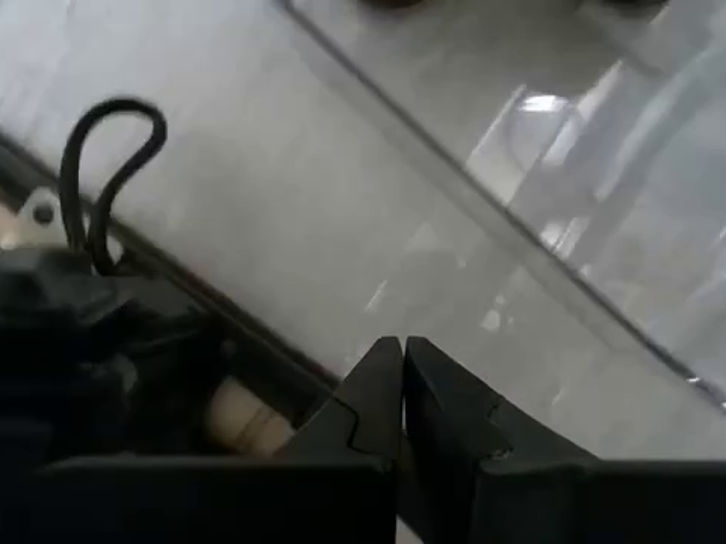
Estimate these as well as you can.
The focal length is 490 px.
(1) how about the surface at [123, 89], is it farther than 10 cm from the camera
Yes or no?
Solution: yes
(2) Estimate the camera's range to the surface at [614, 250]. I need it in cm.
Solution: roughly 21.6 cm
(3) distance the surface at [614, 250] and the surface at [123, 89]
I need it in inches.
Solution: roughly 9.6 in
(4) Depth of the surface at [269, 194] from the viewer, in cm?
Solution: roughly 23.1 cm
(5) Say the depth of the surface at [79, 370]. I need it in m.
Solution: roughly 0.108 m
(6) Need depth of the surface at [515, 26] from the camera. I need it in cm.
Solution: roughly 21.8 cm
